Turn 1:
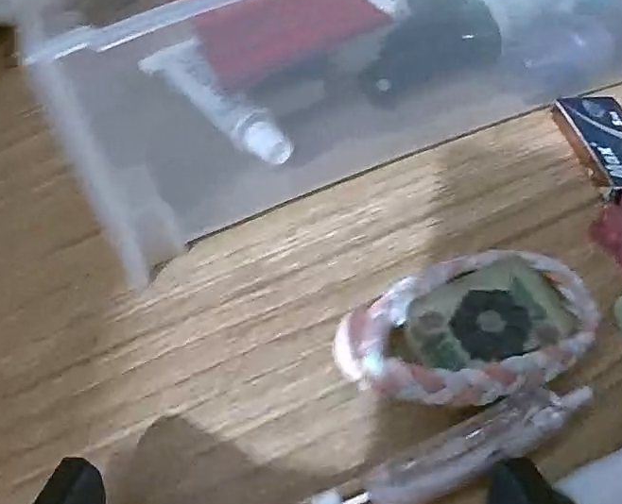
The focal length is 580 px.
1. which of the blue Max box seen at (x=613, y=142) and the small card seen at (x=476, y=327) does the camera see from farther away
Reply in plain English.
That's the blue Max box.
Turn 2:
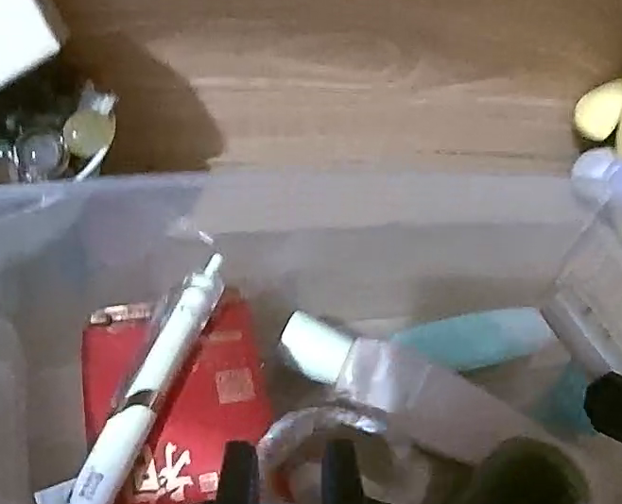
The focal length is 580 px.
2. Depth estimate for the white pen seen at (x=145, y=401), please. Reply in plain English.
It's about 14.7 cm away.
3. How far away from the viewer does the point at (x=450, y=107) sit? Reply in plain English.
Maybe 33.0 cm.
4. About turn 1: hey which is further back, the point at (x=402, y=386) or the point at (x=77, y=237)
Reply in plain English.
The point at (x=77, y=237) is more distant.
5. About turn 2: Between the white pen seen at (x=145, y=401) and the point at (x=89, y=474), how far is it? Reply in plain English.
Estimated: 2.5 cm.
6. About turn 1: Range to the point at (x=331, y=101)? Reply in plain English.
It's about 15.4 cm away.
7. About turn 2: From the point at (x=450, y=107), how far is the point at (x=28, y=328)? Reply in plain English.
Roughly 25.6 cm in a straight line.
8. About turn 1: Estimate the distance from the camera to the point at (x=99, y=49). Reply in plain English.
Depth: 10.7 cm.
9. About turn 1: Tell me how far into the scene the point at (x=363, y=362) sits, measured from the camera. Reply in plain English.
Depth: 12.4 cm.
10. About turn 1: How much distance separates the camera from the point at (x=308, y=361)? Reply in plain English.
14.4 cm, roughly.
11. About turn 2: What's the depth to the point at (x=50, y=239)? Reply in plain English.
16.5 cm.
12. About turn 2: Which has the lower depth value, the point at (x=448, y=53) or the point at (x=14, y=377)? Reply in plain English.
The point at (x=14, y=377), it seems.
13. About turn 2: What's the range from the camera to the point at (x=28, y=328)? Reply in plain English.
Approximately 18.8 cm.
